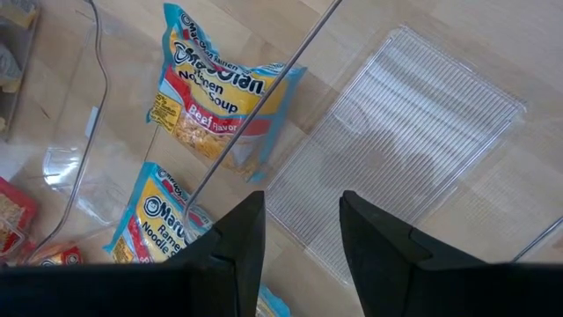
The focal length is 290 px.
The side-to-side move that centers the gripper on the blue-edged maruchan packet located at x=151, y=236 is 0.138 m left.
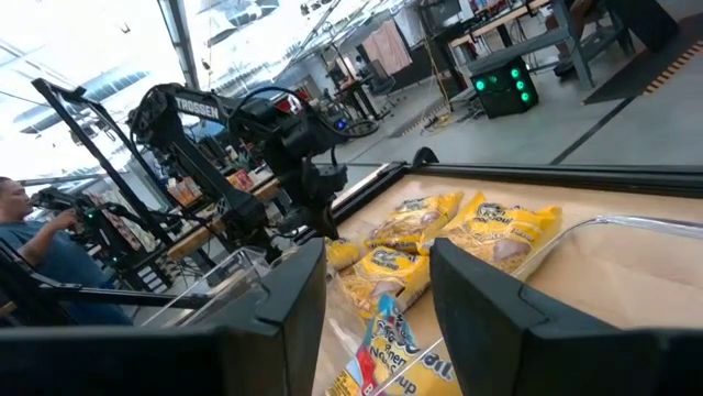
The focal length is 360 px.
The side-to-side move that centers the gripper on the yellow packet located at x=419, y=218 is 0.086 m right.
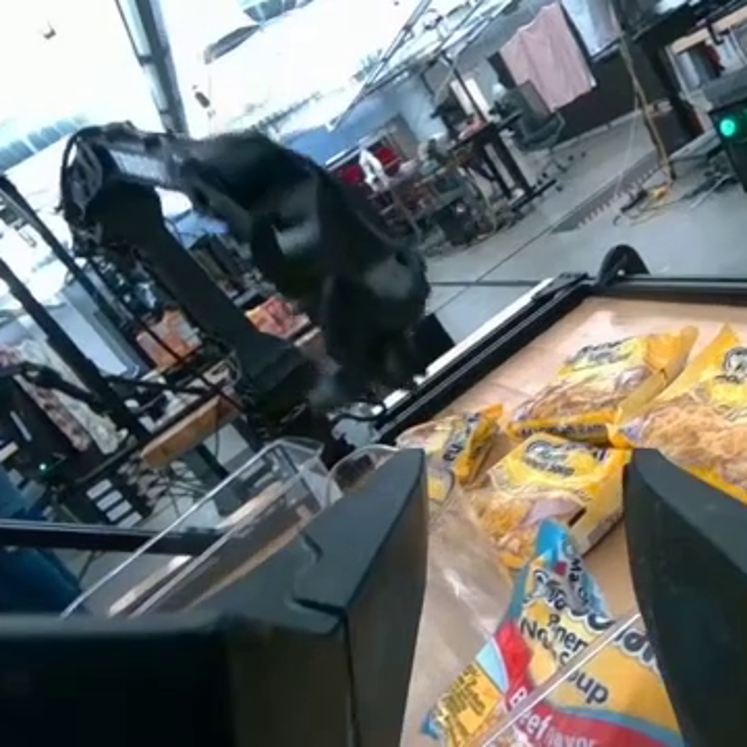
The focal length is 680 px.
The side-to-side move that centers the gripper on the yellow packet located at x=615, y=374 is 0.096 m right.
